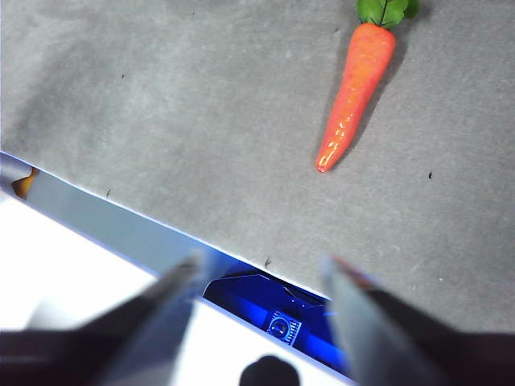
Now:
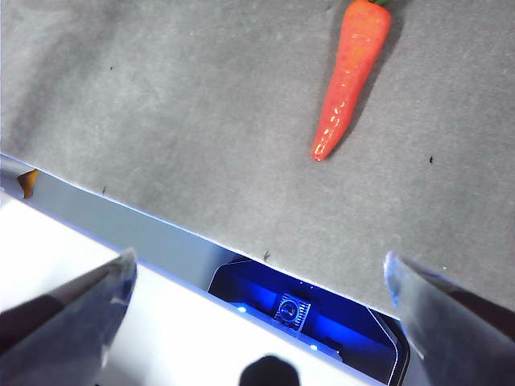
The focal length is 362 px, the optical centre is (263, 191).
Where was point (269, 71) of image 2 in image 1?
[278, 86]
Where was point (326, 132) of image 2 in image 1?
[330, 145]
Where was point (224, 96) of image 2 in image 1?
[233, 108]
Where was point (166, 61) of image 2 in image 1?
[177, 72]
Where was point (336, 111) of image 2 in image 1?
[341, 125]
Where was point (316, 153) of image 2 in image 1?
[320, 165]
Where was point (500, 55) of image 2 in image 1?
[496, 81]
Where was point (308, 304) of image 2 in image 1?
[299, 322]
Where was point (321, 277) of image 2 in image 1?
[321, 285]
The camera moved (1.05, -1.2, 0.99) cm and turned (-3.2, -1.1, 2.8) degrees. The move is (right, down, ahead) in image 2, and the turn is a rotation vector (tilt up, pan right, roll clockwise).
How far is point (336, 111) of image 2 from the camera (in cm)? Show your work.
Match in image 1: (341, 125)
Lens distortion: small
Without the rotation = (341, 125) rotated by (3.2, 1.1, -2.8) degrees = (345, 100)
Parallax in y = 100 - 111 = -11 px
Pixels from centre = 100 - 191 = -91 px
Depth = (focal length · move down - pixels from centre · move ahead) / parallax = (362 · (-1.2) - (-91) · 0.99) / (-11) = (-434.4 - (-90.09)) / (-11) = -344.31 / (-11) = 31.3 cm
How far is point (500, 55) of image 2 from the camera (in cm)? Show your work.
Match in image 1: (496, 81)
Lens distortion: small
Without the rotation = (496, 81) rotated by (3.2, 1.1, -2.8) degrees = (504, 45)
Parallax in y = 45 - 55 = -10 px
Pixels from centre = 45 - 191 = -146 px
Depth = (focal length · move down - pixels from centre · move ahead) / parallax = (362 · (-1.2) - (-146) · 0.99) / (-10) = (-434.4 - (-144.54)) / (-10) = -289.86 / (-10) = 29.0 cm
